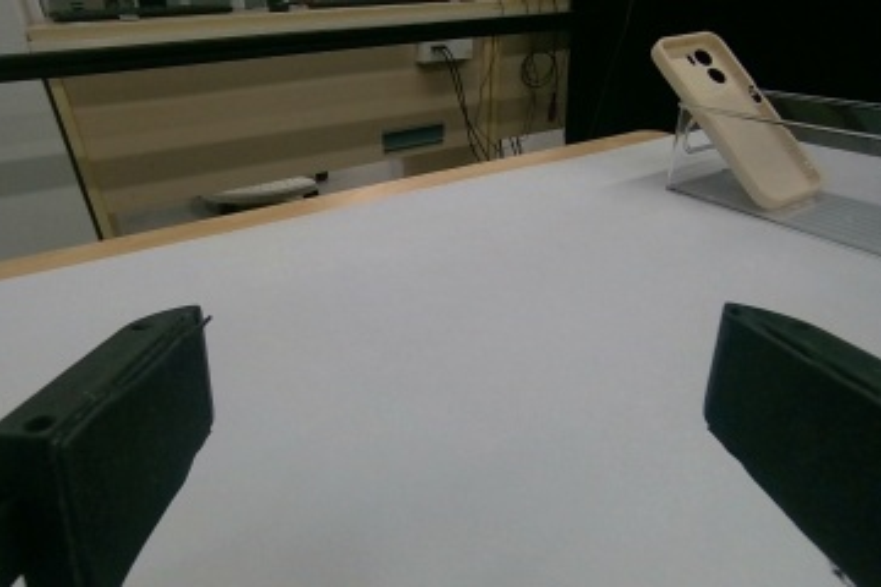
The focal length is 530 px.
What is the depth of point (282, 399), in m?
0.246
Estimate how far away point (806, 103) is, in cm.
42.9
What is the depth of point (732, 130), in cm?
41.9
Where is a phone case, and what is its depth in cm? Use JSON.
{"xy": [706, 77], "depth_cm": 45.5}
